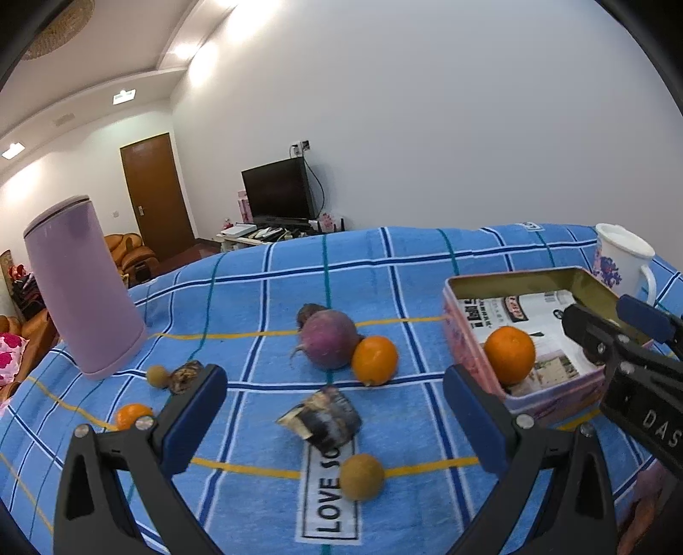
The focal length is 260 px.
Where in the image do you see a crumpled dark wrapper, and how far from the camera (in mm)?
(325, 416), 144 mm

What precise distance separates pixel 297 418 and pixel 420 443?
0.08 metres

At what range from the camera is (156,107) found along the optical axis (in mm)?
2735

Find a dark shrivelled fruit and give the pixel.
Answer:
(186, 376)

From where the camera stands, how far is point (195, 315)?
0.31 metres

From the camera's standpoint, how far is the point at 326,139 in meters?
1.48

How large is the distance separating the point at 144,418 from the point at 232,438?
127 mm

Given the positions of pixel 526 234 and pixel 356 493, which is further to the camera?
pixel 526 234

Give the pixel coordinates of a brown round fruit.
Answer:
(362, 477)

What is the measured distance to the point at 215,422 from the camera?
180mm

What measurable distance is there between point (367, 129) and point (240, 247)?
4.657 ft

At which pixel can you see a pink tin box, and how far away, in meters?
(470, 337), 0.167 meters

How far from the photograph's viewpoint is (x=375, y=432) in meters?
0.16

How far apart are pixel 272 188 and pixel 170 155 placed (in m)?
3.00

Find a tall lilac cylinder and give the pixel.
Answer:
(81, 290)

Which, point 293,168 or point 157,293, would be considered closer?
point 157,293

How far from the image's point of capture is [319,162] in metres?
1.61

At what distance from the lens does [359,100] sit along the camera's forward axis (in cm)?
119.0

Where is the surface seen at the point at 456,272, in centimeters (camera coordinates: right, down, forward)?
(14.7, -2.3, 28.7)

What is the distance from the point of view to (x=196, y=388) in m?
0.08

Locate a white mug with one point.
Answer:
[621, 261]

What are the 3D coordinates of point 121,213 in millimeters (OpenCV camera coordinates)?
(-3301, -1217, 2917)
